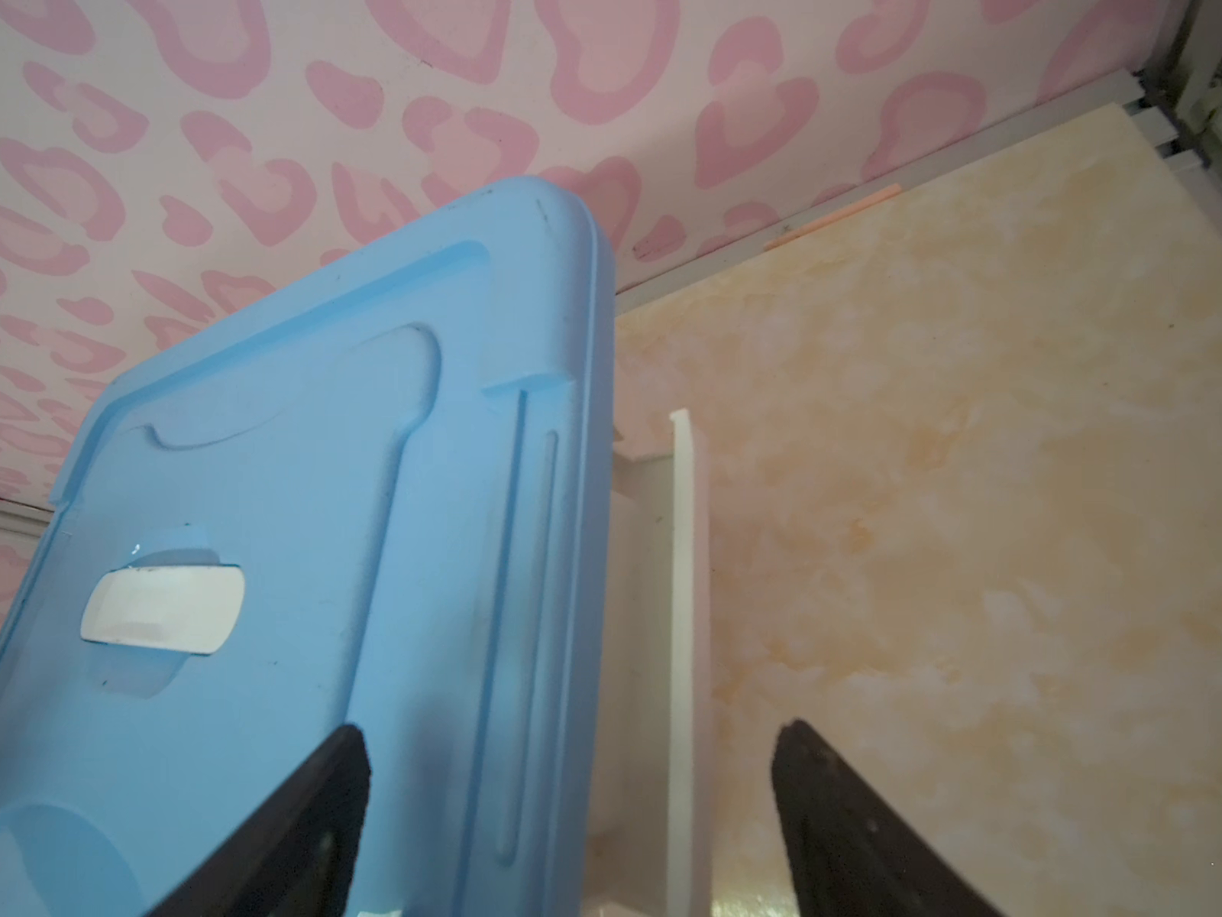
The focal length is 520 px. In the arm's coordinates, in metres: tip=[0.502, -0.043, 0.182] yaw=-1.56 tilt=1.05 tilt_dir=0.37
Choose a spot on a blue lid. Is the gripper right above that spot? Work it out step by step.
Blue lid: at (363, 447)
Spot straight below the gripper: (559, 754)
Error right in the picture ≈ -0.059 m
Error up in the picture ≈ 0.072 m
Picture right, in the arm's axes = (cos(yaw), sin(yaw)) = (cos(-1.56), sin(-1.56)) = (0.011, -1.000)
Picture up, in the arm's axes = (-sin(yaw), cos(yaw)) = (1.000, 0.011)
Move = error right × picture right + error up × picture up = -0.059 × (0.011, -1.000) + 0.072 × (1.000, 0.011) = (0.071, 0.060) m
Goal = tip + move = (0.502, -0.043) + (0.071, 0.060) = (0.573, 0.017) m
Length of the move = √(0.071² + 0.060²) = 0.093 m
Lined up (within 0.02 m)? 0.093 ≥ 0.02, so no
